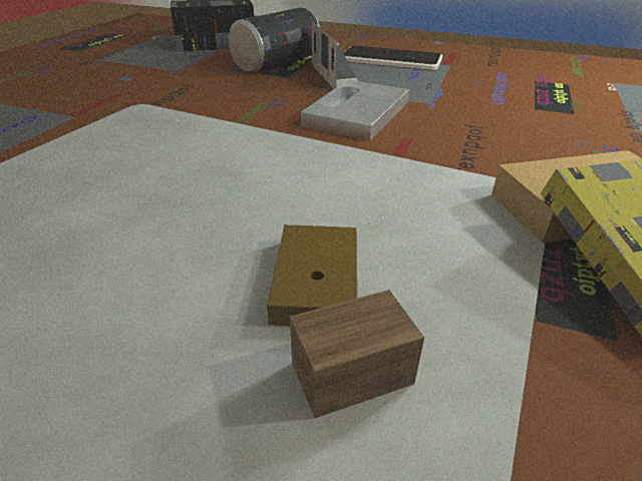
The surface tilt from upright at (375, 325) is 90°.
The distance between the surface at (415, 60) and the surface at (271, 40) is 20.6 cm.
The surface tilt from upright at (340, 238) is 90°.
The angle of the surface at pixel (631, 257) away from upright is 74°.
